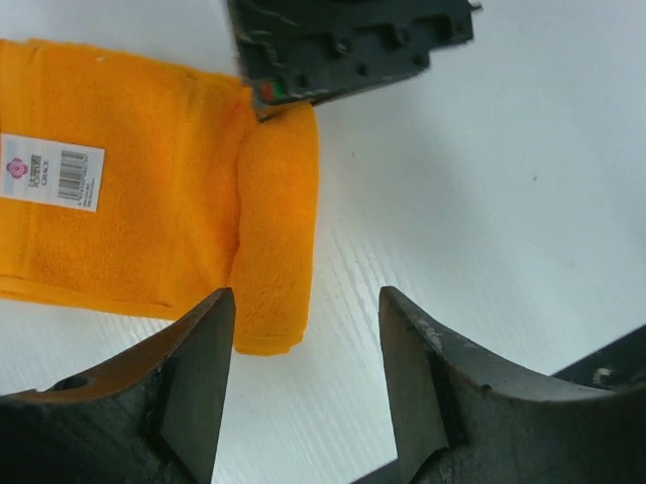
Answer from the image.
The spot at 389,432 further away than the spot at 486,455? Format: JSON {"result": true}
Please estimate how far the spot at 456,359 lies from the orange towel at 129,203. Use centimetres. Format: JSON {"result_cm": 17.9}
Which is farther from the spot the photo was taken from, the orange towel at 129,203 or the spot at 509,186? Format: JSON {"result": "spot at 509,186"}
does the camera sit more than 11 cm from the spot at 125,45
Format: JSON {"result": true}
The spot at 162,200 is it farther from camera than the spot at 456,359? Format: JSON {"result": true}
